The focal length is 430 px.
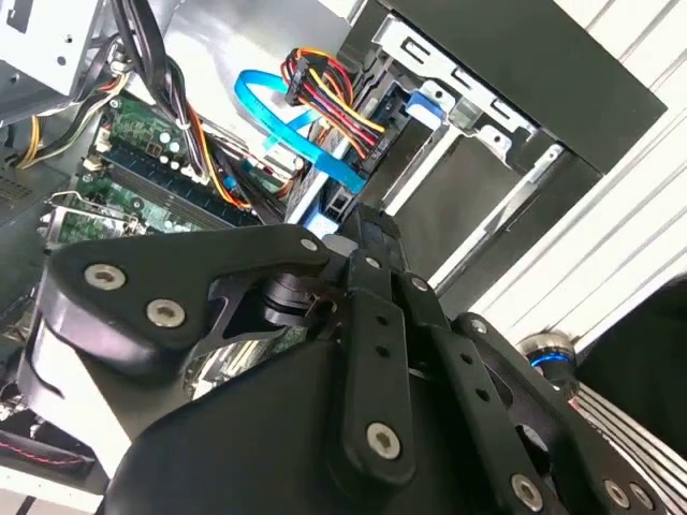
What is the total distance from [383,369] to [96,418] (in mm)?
49

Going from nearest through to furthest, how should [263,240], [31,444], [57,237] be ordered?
[263,240] → [31,444] → [57,237]

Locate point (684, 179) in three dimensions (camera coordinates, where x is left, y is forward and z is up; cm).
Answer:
(-30.8, 37.8, 6.7)

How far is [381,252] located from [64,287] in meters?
0.10

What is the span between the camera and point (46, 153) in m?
0.33

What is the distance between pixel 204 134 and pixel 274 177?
0.06 metres

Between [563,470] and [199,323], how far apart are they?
8.3cm

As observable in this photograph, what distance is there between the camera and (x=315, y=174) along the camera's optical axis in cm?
23.1

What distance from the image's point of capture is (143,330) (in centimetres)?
6.8

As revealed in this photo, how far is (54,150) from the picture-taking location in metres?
0.33

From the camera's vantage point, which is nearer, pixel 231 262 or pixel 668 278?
pixel 231 262

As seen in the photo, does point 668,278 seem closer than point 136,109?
No

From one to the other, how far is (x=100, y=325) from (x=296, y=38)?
0.30m

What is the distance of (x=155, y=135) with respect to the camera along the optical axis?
33.6 cm

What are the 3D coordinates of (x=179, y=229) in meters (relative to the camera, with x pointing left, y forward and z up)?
(0.144, 0.378, 0.022)

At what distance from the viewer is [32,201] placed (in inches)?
12.58

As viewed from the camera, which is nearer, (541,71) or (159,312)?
(159,312)

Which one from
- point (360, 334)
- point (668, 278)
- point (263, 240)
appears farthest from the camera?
point (668, 278)

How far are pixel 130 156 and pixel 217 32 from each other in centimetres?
11.6

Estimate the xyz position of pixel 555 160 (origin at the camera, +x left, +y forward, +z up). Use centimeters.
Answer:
(-9.8, 19.3, 4.3)

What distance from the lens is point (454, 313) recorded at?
23.1 centimetres

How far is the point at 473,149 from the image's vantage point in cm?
30.6

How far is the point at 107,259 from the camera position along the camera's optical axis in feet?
0.25
